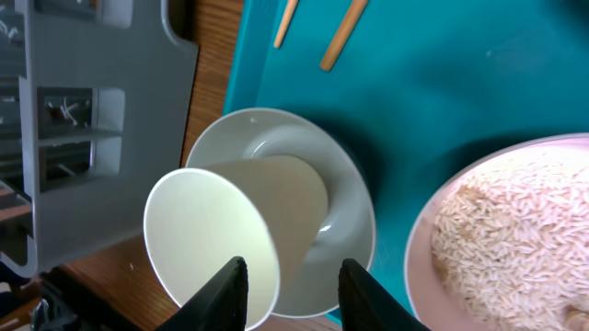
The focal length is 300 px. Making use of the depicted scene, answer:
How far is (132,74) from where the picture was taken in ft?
0.60

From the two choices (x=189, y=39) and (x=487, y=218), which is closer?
(x=487, y=218)

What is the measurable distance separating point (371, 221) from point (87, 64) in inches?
6.78

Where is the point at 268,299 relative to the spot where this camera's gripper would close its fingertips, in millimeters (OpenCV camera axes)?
(-10, 25, 38)

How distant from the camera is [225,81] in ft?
0.71

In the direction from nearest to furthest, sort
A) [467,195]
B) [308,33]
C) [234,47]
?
1. [467,195]
2. [308,33]
3. [234,47]

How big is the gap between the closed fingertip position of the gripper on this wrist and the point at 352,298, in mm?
25

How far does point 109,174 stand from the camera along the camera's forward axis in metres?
0.20

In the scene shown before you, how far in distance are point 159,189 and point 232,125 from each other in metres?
0.06

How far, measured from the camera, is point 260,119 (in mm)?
175

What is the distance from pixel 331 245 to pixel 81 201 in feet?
0.53

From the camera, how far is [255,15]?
0.18 meters

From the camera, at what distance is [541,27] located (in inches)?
5.31

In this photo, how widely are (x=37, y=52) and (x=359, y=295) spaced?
0.17 meters

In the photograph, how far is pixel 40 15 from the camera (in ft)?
0.44

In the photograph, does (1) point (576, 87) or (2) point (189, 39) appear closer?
(1) point (576, 87)

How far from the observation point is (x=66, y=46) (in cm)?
14.7

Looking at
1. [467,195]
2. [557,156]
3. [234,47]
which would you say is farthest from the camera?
[234,47]

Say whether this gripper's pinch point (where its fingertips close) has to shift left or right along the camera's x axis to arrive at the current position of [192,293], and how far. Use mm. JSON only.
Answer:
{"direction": "left", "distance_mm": 48}

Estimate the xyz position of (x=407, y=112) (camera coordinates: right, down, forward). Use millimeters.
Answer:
(64, -29, 166)

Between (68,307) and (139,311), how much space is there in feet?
0.30

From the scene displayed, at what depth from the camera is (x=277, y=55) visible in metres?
0.19

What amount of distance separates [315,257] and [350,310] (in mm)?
119

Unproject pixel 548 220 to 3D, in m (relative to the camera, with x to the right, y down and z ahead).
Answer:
(0.119, 0.026, 0.138)

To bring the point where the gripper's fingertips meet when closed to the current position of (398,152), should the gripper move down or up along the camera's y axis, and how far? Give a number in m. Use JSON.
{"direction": "up", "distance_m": 0.042}

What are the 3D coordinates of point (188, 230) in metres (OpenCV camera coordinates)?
(-0.052, 0.033, 0.151)

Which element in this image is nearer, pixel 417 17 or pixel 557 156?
pixel 557 156
